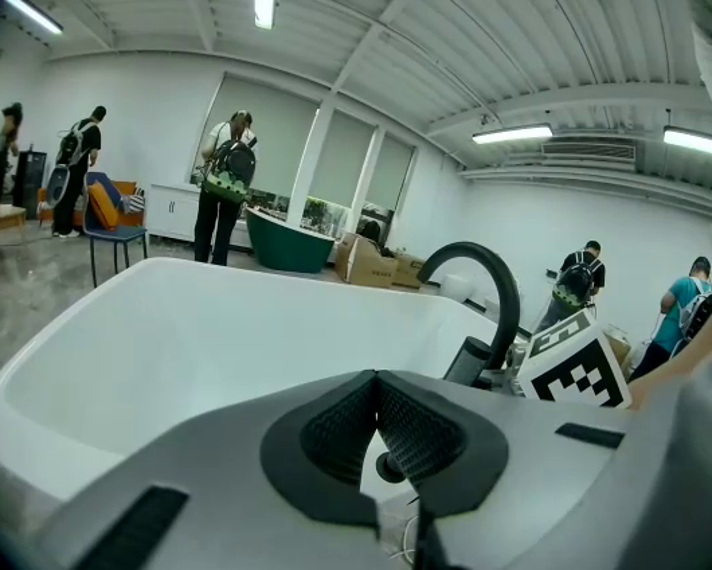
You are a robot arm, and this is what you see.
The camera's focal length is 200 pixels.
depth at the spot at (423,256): 3.9 m
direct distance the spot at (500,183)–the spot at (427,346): 3.7 m
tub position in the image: (288,243)
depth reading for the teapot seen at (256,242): No teapot in this image
